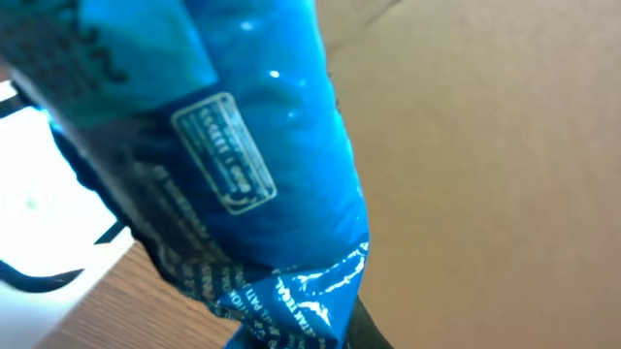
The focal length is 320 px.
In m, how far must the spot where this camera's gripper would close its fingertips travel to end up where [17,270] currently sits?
0.108

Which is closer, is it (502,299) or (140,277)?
(140,277)

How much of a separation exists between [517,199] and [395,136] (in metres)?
0.140

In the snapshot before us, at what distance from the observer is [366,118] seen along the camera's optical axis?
0.247 meters

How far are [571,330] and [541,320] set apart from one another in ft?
0.152

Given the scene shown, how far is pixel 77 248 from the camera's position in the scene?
0.132 metres

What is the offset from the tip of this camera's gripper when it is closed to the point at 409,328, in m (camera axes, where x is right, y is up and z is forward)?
(0.122, -0.150, 0.279)

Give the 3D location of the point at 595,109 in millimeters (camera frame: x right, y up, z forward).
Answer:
(235, 52, 254)

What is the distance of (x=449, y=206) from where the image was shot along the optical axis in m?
0.290

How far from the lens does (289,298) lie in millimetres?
61

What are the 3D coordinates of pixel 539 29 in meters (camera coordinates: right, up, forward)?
(0.168, 0.104, 0.225)

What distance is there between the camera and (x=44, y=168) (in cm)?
13.2

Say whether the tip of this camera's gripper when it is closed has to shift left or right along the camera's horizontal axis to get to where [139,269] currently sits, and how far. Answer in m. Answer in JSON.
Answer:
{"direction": "left", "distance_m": 0.123}

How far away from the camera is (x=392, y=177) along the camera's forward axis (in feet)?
0.898

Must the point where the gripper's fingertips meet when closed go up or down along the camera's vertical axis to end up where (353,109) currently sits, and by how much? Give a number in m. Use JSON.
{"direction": "up", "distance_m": 0.084}

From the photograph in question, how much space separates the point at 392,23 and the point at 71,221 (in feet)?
0.720

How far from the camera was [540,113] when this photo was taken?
0.832ft

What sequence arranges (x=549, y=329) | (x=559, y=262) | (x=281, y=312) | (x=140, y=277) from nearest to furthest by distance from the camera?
(x=281, y=312) < (x=140, y=277) < (x=559, y=262) < (x=549, y=329)

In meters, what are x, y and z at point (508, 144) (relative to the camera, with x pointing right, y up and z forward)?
(0.170, 0.024, 0.264)

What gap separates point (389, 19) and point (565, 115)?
17.0 centimetres

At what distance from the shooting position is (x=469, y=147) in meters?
0.264

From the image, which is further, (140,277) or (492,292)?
(492,292)

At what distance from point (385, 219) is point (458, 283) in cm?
12.5

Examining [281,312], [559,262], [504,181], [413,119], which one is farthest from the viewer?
[559,262]

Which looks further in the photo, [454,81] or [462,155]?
[462,155]

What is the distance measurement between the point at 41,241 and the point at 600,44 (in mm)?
362

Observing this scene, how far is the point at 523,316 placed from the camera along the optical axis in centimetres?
36.8
